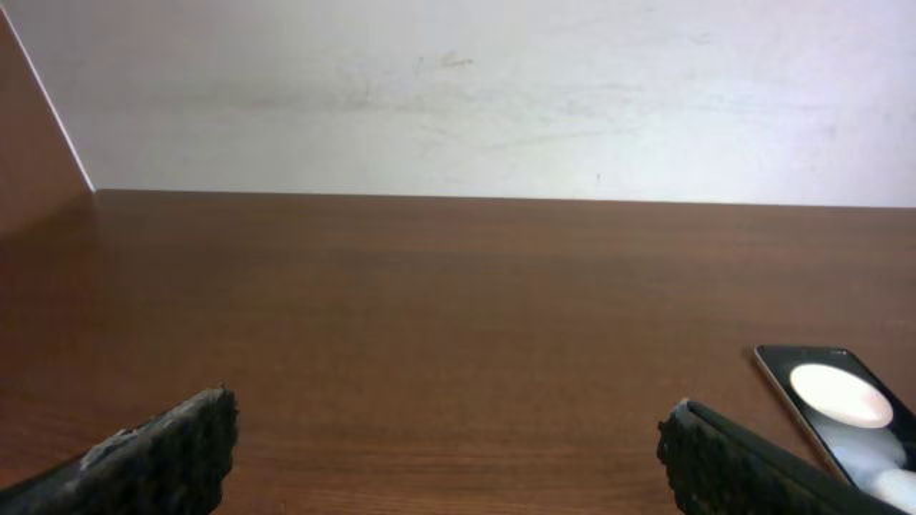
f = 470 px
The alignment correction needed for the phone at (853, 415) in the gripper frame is 25.5 centimeters right and 14.9 centimeters down.
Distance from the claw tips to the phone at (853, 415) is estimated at 33.2 centimeters.
